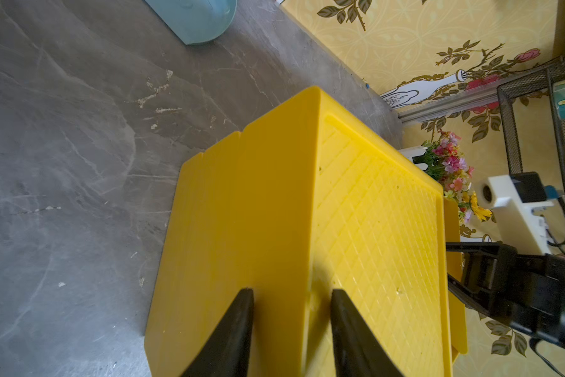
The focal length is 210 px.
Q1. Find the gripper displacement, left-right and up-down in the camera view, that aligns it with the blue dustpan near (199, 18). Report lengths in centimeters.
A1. left: 11.9 / up: 14.4

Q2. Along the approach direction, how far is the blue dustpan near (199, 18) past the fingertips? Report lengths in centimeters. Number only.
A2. 28.4

